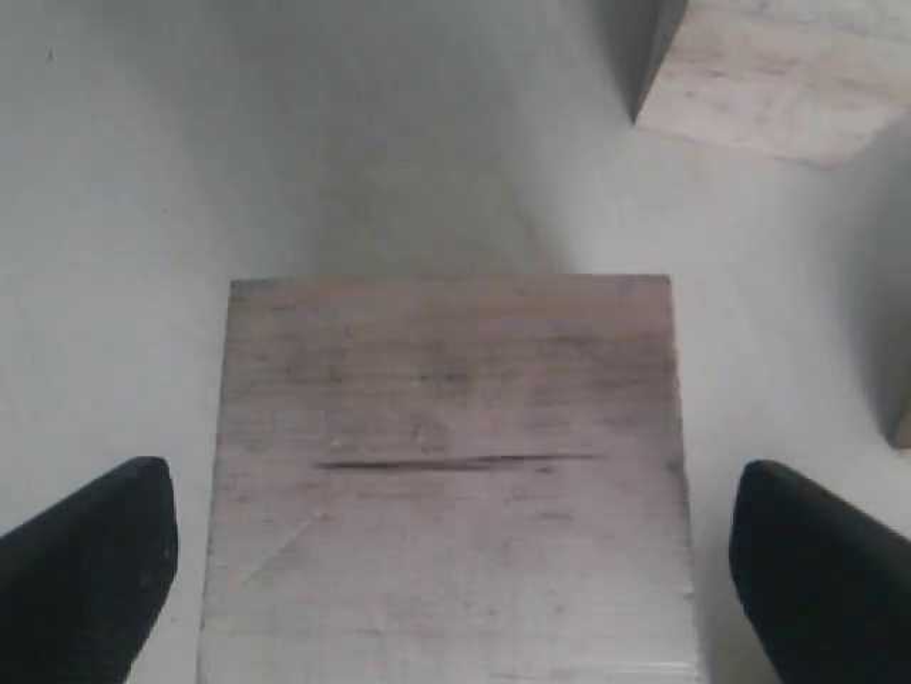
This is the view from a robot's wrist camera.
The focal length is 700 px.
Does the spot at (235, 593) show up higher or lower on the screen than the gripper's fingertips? The spot at (235, 593) is lower in the picture.
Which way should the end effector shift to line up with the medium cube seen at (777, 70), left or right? Confirmed: right.
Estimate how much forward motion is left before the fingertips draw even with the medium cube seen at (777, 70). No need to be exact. Roughly 3 in ahead of the tips.
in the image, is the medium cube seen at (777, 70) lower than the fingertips No.
